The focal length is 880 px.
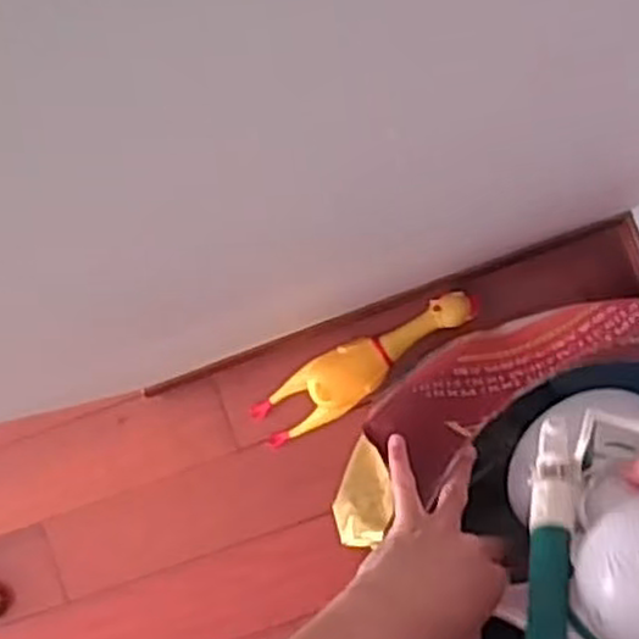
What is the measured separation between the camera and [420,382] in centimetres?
82.7

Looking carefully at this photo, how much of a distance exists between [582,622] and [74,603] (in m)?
0.994

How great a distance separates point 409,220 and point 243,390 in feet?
1.666

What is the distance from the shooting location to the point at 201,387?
124.2cm

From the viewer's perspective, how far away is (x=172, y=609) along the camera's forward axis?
4.284 ft

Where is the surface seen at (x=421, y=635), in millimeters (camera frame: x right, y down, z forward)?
(54, 167, 468)

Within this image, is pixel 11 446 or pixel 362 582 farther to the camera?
pixel 11 446

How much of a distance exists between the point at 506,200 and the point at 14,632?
0.992 m

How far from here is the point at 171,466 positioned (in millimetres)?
1276

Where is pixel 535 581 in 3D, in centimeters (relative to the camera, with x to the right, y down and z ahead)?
(11.6, 14.0, 47.4)

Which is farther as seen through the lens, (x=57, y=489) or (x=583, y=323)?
(x=57, y=489)

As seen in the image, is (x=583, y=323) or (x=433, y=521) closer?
(x=433, y=521)

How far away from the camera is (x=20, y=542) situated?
50.79 inches

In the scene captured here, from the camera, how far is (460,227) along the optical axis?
2.648 ft

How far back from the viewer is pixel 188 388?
124.3 centimetres

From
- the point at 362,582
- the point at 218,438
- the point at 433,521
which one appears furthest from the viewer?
the point at 218,438

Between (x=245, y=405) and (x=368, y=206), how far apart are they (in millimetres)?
517

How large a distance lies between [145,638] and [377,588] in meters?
0.931

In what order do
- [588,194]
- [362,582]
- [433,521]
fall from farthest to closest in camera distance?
[588,194], [433,521], [362,582]

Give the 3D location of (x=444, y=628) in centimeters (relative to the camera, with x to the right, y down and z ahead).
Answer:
(6.8, 16.7, 48.0)

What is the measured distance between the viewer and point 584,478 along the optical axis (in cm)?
54.0

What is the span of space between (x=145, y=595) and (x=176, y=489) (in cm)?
16.3

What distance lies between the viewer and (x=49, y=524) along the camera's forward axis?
128.3 cm
